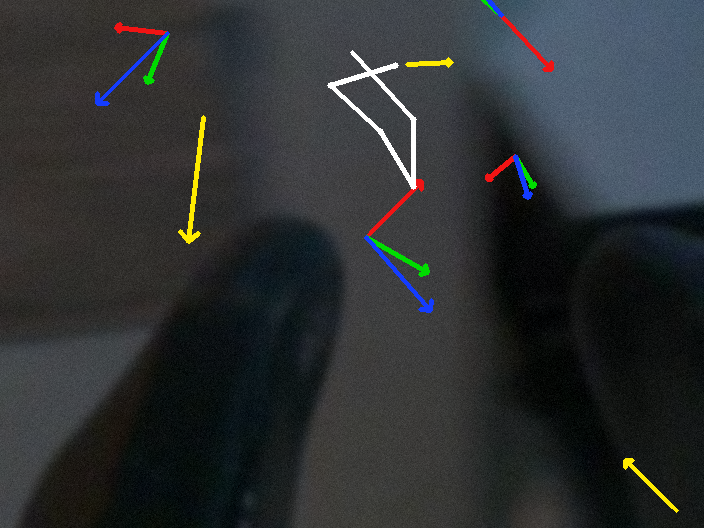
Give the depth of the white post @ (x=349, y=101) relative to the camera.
roughly 38.6 centimetres
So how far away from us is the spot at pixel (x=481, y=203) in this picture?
roughly 42.5 centimetres
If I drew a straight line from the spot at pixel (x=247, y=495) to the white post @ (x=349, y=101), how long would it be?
roughly 33.3 centimetres
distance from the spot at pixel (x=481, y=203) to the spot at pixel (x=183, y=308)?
roughly 35.6 centimetres
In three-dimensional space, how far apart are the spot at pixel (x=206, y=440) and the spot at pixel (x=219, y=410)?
roughly 0.3 centimetres
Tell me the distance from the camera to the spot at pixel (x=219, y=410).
roughly 6.7 centimetres
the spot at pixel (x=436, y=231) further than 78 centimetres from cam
no
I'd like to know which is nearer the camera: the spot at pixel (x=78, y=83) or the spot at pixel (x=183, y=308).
the spot at pixel (x=183, y=308)
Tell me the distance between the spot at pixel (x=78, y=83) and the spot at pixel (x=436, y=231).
roughly 17.1 centimetres
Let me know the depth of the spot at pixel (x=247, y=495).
roughly 6.4 centimetres
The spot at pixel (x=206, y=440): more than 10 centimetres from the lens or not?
no
